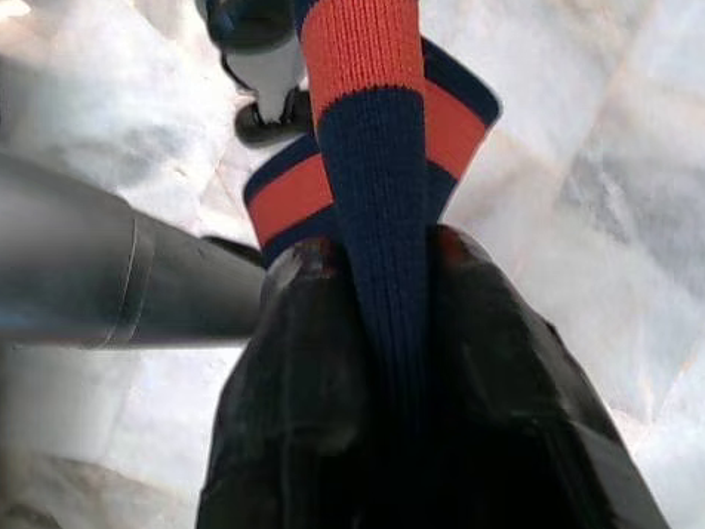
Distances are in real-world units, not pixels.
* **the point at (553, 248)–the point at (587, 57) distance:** 27.0 centimetres
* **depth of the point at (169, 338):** 33.2 centimetres
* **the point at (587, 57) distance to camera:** 83.3 centimetres
